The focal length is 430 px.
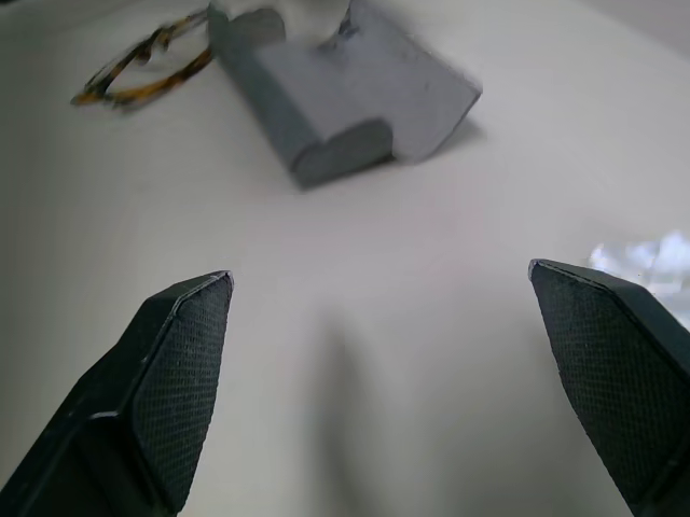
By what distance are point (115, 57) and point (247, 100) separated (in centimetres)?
10.5

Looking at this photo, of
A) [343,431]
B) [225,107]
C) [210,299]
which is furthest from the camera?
[225,107]

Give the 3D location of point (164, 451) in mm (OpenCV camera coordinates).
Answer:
(-26, 29, 63)

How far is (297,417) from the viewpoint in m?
0.141

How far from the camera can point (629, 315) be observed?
0.067 m

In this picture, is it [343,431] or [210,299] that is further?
[343,431]

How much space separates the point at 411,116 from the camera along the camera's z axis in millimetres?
262

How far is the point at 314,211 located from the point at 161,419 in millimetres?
153

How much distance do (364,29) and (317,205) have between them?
18.2 cm

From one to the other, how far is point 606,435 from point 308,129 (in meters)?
0.171

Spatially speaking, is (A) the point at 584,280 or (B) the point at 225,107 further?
(B) the point at 225,107

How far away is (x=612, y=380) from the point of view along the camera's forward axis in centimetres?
7.0

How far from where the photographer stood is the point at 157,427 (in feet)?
0.202

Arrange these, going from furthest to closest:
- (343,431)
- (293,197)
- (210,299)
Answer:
1. (293,197)
2. (343,431)
3. (210,299)

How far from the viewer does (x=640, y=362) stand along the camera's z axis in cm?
6.4

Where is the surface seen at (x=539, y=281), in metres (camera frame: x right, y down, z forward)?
(0.046, 0.006, 0.099)

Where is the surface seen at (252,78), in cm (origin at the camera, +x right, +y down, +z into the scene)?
(-4.9, -9.8, 23.7)

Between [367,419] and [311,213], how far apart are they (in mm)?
101

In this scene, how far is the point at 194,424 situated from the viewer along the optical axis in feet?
0.242

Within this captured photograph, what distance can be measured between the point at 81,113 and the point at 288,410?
20.9 cm

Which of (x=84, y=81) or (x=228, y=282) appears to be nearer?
(x=228, y=282)

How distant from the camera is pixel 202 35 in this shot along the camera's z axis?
1.037 feet

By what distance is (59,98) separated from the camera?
0.246 meters
